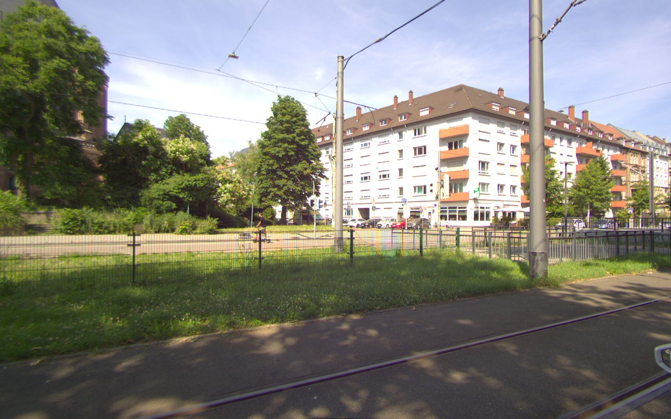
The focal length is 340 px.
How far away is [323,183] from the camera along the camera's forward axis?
68.0m

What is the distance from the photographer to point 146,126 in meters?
30.8

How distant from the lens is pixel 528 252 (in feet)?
25.2

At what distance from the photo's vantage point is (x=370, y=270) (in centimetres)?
818

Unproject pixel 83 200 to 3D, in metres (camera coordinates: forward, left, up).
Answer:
(29.39, 21.75, 0.95)

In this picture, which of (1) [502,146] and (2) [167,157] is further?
(1) [502,146]

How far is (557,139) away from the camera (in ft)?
188

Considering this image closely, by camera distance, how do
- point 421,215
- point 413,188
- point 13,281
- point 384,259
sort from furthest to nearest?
point 413,188 > point 421,215 > point 384,259 > point 13,281

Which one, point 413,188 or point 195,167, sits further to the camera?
point 413,188

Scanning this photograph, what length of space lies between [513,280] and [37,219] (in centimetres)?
3324

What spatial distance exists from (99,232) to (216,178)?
455 inches

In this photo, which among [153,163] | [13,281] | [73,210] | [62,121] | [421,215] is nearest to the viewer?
[13,281]

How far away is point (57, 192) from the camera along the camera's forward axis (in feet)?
87.8

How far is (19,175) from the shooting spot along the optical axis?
27168 millimetres

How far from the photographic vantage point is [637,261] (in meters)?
9.90

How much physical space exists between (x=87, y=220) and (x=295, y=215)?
2996 cm

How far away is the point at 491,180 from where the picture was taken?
159 ft

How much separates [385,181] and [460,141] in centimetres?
1393

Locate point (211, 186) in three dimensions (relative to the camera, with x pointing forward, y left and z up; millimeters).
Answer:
(33597, 12337, 2396)

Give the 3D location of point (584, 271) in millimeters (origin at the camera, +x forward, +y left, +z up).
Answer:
(8312, -5943, -1393)

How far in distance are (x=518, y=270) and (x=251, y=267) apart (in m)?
6.62

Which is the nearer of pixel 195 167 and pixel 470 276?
pixel 470 276

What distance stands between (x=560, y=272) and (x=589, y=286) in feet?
2.84
